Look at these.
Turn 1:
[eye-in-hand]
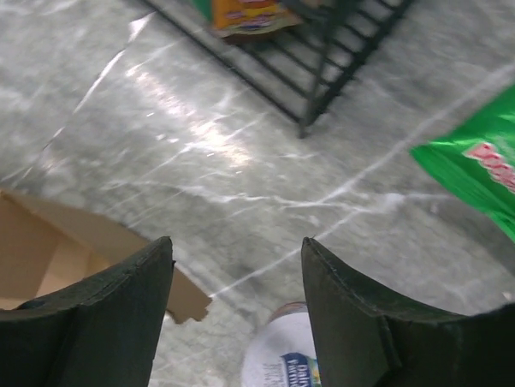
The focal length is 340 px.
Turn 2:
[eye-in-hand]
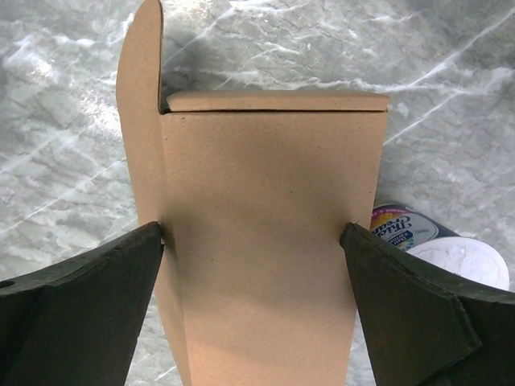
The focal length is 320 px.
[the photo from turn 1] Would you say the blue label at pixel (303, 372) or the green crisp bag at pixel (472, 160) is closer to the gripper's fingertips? blue label
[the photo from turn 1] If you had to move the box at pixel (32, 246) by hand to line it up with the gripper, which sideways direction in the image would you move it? right
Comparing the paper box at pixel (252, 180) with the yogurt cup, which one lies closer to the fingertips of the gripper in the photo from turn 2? paper box
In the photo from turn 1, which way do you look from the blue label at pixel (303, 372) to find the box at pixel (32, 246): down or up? up
